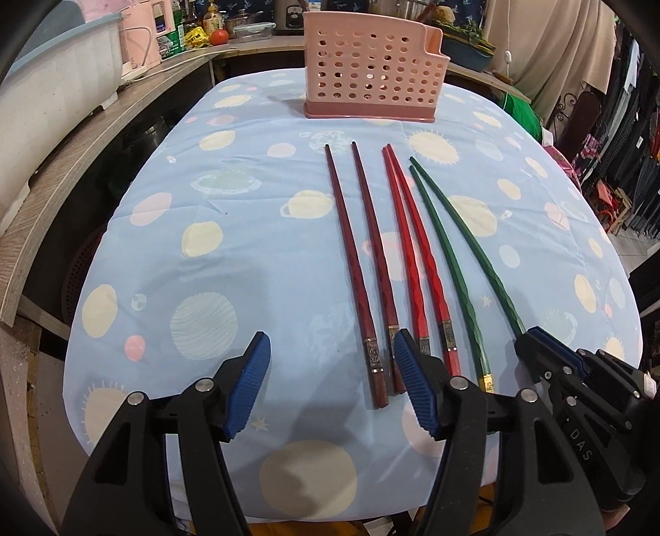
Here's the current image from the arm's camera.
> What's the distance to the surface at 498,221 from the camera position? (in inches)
8.0 in
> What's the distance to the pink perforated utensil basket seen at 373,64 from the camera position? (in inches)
8.8 in
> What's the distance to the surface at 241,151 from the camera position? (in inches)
9.4 in
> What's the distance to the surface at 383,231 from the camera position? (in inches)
7.4 in
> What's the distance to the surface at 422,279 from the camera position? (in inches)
6.6 in
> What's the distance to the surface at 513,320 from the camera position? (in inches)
5.9 in
